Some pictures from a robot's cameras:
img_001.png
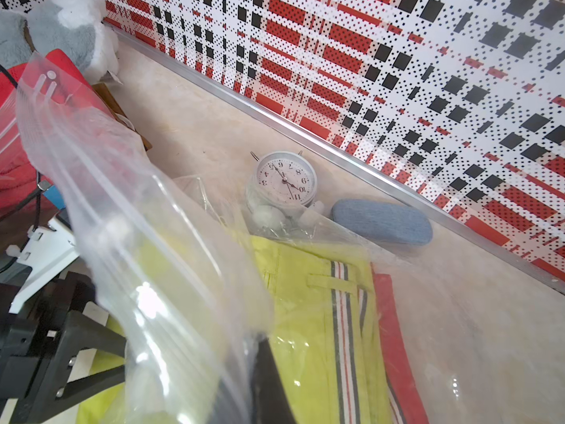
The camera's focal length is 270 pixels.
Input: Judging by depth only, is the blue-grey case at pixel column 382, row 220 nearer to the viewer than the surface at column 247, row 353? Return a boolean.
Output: False
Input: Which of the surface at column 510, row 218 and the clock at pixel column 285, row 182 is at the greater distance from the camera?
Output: surface at column 510, row 218
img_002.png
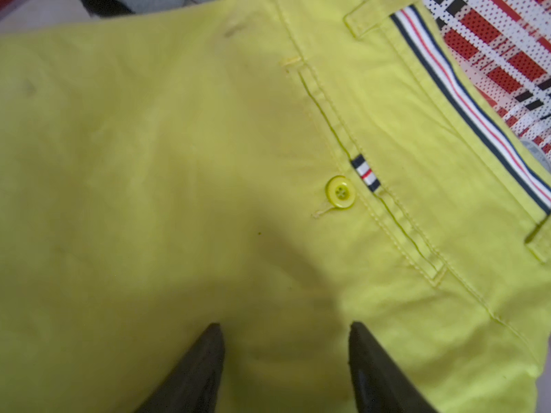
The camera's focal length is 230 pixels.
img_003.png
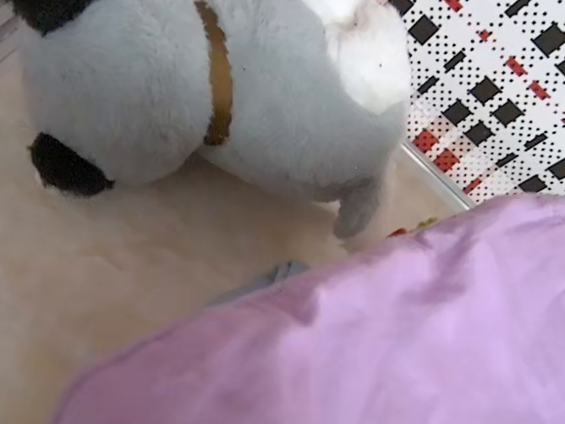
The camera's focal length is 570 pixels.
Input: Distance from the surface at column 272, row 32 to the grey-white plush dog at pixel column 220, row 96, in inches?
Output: 1.8
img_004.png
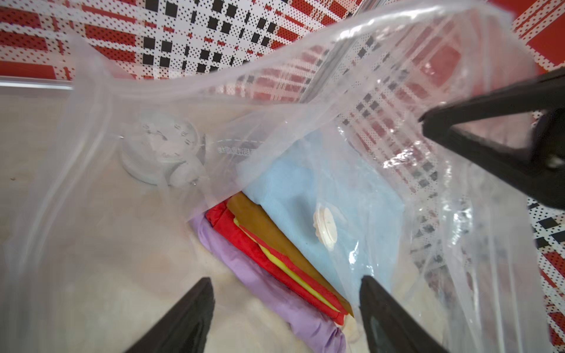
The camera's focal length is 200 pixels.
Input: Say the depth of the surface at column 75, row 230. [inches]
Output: 9.3
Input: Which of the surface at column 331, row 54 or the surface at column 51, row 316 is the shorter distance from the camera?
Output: surface at column 51, row 316
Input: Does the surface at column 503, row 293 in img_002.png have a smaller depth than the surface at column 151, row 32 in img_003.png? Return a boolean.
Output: True
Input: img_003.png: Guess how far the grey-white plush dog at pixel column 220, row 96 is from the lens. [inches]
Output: 13.2
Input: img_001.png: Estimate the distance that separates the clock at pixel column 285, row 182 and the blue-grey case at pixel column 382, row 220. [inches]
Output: 7.2
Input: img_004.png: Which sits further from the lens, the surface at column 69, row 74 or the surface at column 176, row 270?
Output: surface at column 69, row 74
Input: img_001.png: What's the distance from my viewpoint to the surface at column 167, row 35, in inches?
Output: 22.1
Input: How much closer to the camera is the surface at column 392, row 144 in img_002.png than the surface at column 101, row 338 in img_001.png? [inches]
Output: 2.4
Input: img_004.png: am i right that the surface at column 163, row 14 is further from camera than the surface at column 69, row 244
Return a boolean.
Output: True
